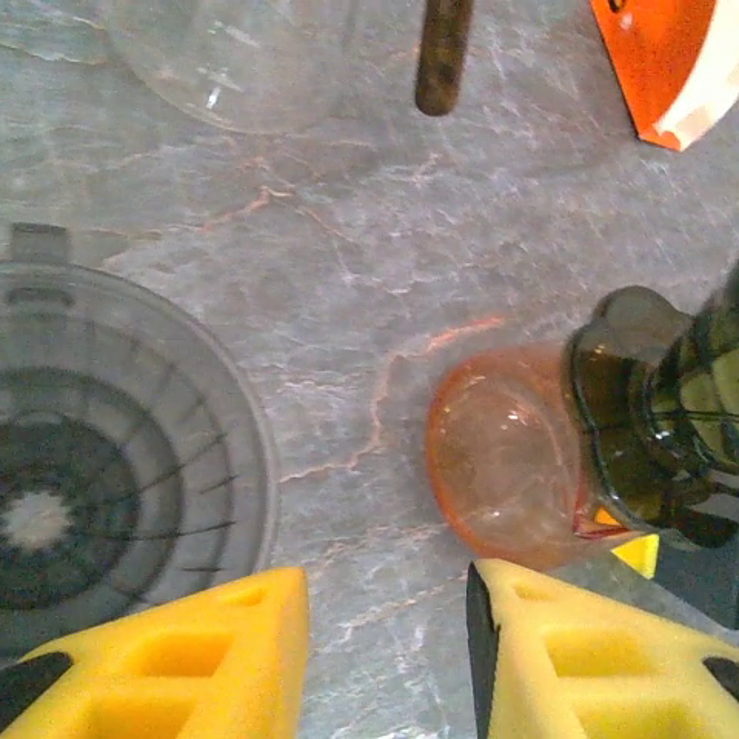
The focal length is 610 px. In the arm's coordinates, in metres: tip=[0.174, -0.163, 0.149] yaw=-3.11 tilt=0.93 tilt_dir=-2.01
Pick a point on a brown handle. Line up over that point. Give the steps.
Brown handle: pixel (441, 70)
Going straight down, the gripper lands at: (182, 592)
Gap right in the picture: about 0.078 m
Gap up in the picture: about 0.221 m
Picture right, in the arm's axes = (cos(yaw), sin(yaw)) = (cos(-3.11), sin(-3.11)) = (-1.000, -0.032)
Picture up, in the arm's axes = (-sin(yaw), cos(yaw)) = (0.032, -1.000)
Move = gap right * picture right + gap up * picture up = 0.078 * (-1.000, -0.032) + 0.221 * (0.032, -1.000) = (-0.071, -0.223) m
New position = tip + move = (0.174, -0.163) + (-0.071, -0.223) = (0.103, -0.386) m
Length of the move = sqrt((-0.071)^2 + (-0.223)^2) = 0.234 m
Lined up before the move (within 0.02 m)? 0.234 >= 0.02, so no
